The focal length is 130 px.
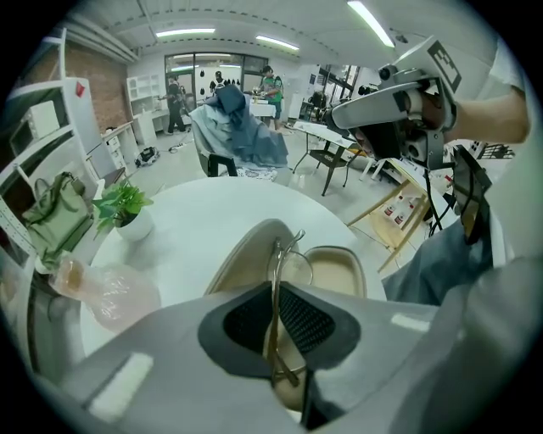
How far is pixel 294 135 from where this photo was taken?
303.6 cm

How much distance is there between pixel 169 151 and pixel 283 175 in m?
2.424

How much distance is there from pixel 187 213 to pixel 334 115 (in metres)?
0.249

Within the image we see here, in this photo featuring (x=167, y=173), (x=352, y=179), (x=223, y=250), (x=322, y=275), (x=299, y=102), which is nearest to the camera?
(x=322, y=275)

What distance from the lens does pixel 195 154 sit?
5.739 feet

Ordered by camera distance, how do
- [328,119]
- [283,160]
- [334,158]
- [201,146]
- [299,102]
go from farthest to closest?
[299,102]
[334,158]
[283,160]
[201,146]
[328,119]

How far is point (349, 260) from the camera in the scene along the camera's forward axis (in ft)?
0.409

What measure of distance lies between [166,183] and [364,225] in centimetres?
230.4

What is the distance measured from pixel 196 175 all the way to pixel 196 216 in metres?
1.507

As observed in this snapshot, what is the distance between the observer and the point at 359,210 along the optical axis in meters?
1.387

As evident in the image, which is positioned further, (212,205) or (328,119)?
(212,205)

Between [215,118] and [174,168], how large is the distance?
141.9 centimetres

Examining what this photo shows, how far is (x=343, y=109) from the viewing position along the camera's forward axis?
9.0 centimetres

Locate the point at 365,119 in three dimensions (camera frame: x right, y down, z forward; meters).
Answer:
(0.087, -0.093, 0.087)

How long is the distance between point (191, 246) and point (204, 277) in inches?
2.05

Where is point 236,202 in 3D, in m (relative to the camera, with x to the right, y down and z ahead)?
(-0.068, -0.030, 0.230)

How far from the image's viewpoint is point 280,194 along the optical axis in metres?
0.261

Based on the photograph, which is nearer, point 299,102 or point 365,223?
point 365,223

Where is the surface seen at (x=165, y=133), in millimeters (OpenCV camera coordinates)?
(-3068, -2417, 2594)

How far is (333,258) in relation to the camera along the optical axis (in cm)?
13.9

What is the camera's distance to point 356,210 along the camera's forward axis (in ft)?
4.525

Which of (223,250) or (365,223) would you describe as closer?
(223,250)

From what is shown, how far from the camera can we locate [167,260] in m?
0.141
